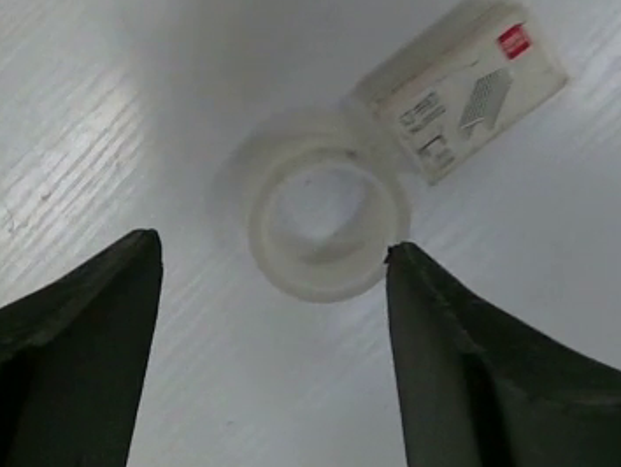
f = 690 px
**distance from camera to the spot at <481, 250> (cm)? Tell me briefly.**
From the viewpoint of this photo, the spot at <481, 250> is 24.2 centimeters away.

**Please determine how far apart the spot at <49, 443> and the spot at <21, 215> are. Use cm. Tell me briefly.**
The spot at <21, 215> lies at a distance from the spot at <49, 443> of about 15.0 centimeters.

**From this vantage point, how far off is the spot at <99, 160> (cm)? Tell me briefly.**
The distance from the camera to the spot at <99, 160> is 21.6 centimeters.

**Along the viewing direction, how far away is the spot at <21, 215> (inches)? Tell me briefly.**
The z-distance from the camera to the spot at <21, 215> is 8.6 inches.

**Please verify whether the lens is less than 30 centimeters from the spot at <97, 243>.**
yes

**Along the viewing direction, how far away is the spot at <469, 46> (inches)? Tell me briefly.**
The spot at <469, 46> lies at roughly 8.0 inches from the camera.

